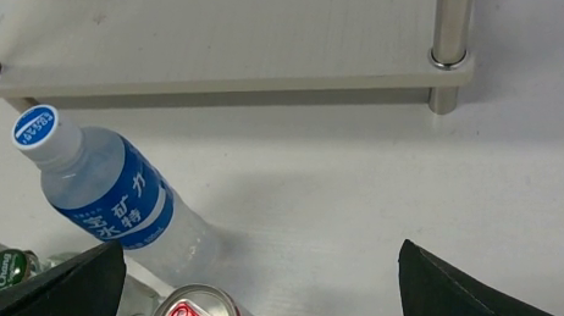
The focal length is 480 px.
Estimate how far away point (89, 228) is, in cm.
30.5
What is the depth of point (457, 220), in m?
0.391
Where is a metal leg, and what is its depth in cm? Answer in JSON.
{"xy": [449, 43], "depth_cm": 36.2}
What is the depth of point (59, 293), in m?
0.108
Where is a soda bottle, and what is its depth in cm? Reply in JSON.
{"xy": [99, 181], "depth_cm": 28.1}
